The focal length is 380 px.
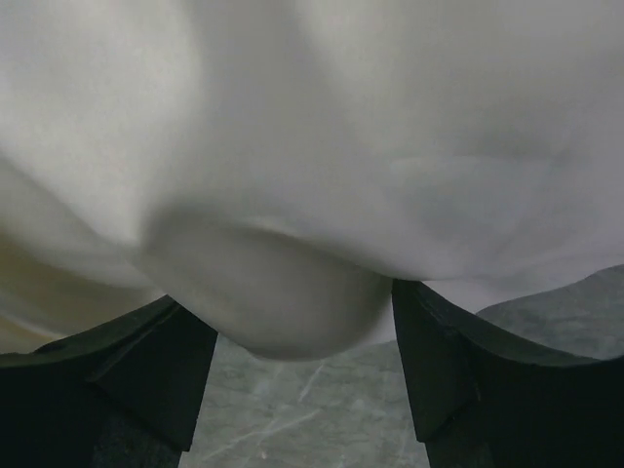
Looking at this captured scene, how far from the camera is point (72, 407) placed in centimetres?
6.2

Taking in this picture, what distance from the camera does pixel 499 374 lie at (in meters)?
0.061

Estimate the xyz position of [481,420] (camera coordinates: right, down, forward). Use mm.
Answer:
(29, 34, 69)

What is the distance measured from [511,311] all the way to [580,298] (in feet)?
0.137

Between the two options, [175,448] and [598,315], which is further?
[598,315]

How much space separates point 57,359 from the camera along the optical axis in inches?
2.53

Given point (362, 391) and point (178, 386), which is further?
point (362, 391)

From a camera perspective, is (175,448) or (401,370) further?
(401,370)

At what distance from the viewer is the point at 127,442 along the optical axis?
8.0 cm

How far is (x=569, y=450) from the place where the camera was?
48mm

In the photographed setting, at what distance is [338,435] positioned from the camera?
0.844ft

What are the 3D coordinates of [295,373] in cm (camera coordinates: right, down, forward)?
(-1.6, 9.5, 25.8)

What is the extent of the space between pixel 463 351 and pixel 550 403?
2.8cm

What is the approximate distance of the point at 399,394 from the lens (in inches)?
9.87

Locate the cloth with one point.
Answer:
[283,292]

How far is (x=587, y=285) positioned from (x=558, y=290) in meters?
0.017

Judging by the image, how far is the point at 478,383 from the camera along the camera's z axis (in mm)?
67

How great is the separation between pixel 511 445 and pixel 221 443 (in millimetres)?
256
